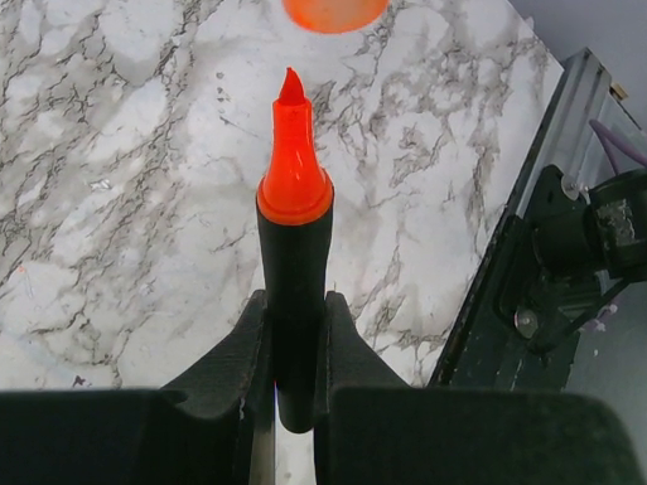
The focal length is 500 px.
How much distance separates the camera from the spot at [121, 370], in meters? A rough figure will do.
Looks like 0.28 m.

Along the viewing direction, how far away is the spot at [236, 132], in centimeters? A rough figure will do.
36 cm.

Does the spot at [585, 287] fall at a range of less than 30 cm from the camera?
no

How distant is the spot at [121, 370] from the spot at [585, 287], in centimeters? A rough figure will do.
Straight line: 43 cm.

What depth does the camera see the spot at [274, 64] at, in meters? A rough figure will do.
0.39 m from the camera.

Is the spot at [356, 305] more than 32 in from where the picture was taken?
no

